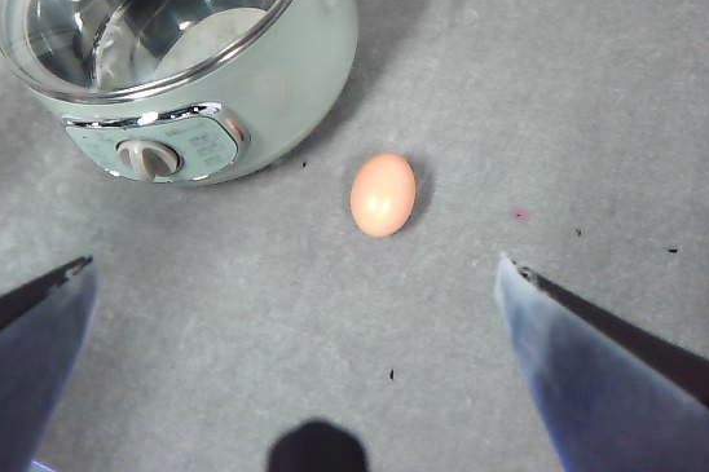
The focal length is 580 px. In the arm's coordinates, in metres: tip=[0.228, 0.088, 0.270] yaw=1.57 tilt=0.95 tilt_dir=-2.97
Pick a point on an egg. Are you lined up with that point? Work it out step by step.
Egg: at (382, 201)
Where the gripper would land, going straight down: (407, 429)
Gap right in the picture ≈ -0.001 m
Gap up in the picture ≈ 0.129 m
Picture right, in the arm's axes = (cos(yaw), sin(yaw)) = (cos(1.57), sin(1.57)) = (0.001, 1.000)
Picture up, in the arm's axes = (-sin(yaw), cos(yaw)) = (-1.000, 0.001)
Move = gap right × picture right + gap up × picture up = -0.001 × (0.001, 1.000) + 0.129 × (-1.000, 0.001) = (-0.129, -0.001) m
Goal = tip + move = (0.228, 0.088) + (-0.129, -0.001) = (0.099, 0.087) m
Distance to move = √((-0.129)² + (-0.001)²) = 0.129 m
Lined up (within 0.02 m)? 0.129 ≥ 0.02, so no
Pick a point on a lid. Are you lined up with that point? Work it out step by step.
Lid: at (120, 5)
Where the gripper would land, going straight down: (407, 429)
Gap right in the picture ≈ -0.196 m
Gap up in the picture ≈ 0.307 m
Picture right, in the arm's axes = (cos(yaw), sin(yaw)) = (cos(1.57), sin(1.57)) = (0.001, 1.000)
Picture up, in the arm's axes = (-sin(yaw), cos(yaw)) = (-1.000, 0.001)
Move = gap right × picture right + gap up × picture up = -0.196 × (0.001, 1.000) + 0.307 × (-1.000, 0.001) = (-0.307, -0.196) m
Goal = tip + move = (0.228, 0.088) + (-0.307, -0.196) = (-0.079, -0.108) m
Distance to move = √((-0.307)² + (-0.196)²) = 0.364 m
Lined up (within 0.02 m)? 0.364 ≥ 0.02, so no
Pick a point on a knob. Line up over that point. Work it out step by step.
Knob: at (149, 158)
Where the gripper would land, going straight down: (407, 429)
Gap right in the picture ≈ -0.142 m
Gap up in the picture ≈ 0.149 m
Picture right, in the arm's axes = (cos(yaw), sin(yaw)) = (cos(1.57), sin(1.57)) = (0.001, 1.000)
Picture up, in the arm's axes = (-sin(yaw), cos(yaw)) = (-1.000, 0.001)
Move = gap right × picture right + gap up × picture up = -0.142 × (0.001, 1.000) + 0.149 × (-1.000, 0.001) = (-0.149, -0.142) m
Goal = tip + move = (0.228, 0.088) + (-0.149, -0.142) = (0.079, -0.054) m
Distance to move = √((-0.149)² + (-0.142)²) = 0.206 m
Lined up before the move (within 0.02 m)? 0.206 ≥ 0.02, so no
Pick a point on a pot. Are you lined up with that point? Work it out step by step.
Pot: at (180, 25)
Where the gripper would land, going straight down: (407, 429)
Gap right in the picture ≈ -0.162 m
Gap up in the picture ≈ 0.314 m
Picture right, in the arm's axes = (cos(yaw), sin(yaw)) = (cos(1.57), sin(1.57)) = (0.001, 1.000)
Picture up, in the arm's axes = (-sin(yaw), cos(yaw)) = (-1.000, 0.001)
Move = gap right × picture right + gap up × picture up = -0.162 × (0.001, 1.000) + 0.314 × (-1.000, 0.001) = (-0.314, -0.162) m
Goal = tip + move = (0.228, 0.088) + (-0.314, -0.162) = (-0.086, -0.074) m
Distance to move = √((-0.314)² + (-0.162)²) = 0.353 m
Lined up (within 0.02 m)? 0.353 ≥ 0.02, so no
